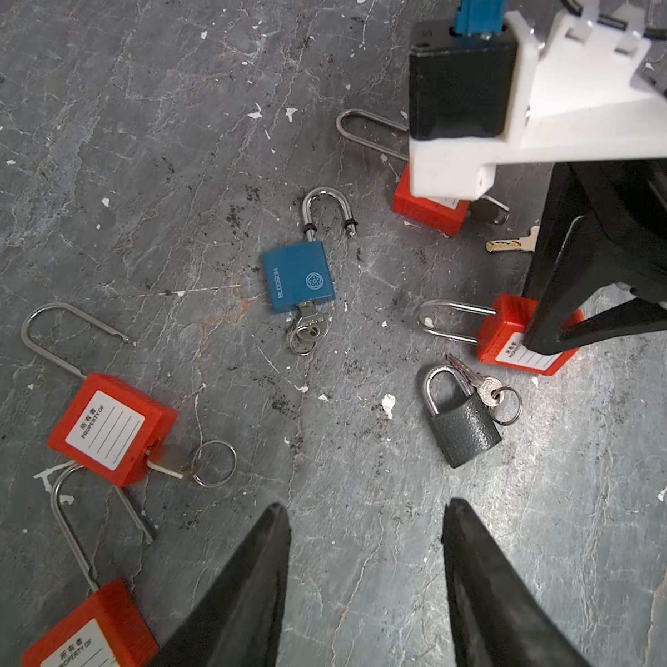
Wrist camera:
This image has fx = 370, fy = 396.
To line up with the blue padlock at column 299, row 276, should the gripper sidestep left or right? Left.
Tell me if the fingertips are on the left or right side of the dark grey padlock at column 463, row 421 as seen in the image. Left.
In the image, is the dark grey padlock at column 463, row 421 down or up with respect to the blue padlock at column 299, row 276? Down.
